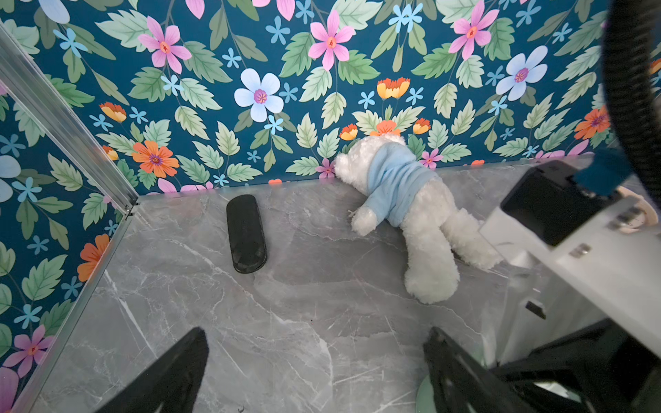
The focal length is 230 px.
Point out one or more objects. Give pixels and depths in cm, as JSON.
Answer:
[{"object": "blue shirt", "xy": [404, 199], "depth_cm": 37.0}, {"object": "black oval case", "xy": [247, 234], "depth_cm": 40.6}]

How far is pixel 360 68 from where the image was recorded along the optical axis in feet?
1.324

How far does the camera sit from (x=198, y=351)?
0.286 ft

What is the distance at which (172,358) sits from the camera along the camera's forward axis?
76mm

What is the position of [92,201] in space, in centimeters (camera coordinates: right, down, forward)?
(-46.4, -1.3, 47.3)

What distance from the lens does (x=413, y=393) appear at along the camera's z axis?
0.939ft

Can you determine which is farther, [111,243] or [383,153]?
[111,243]

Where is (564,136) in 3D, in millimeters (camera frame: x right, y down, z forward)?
(568, -155, 534)

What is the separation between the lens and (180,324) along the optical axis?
348mm

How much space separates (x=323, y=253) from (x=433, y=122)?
1.120 feet

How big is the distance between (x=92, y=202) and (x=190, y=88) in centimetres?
31.0

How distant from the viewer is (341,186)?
1.733 ft

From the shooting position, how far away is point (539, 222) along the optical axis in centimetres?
12.4

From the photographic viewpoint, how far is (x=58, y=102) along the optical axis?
0.393m

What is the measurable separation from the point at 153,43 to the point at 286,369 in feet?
1.602

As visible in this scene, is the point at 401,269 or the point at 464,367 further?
the point at 401,269

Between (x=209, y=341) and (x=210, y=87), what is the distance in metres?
0.384

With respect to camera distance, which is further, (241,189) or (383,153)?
(241,189)
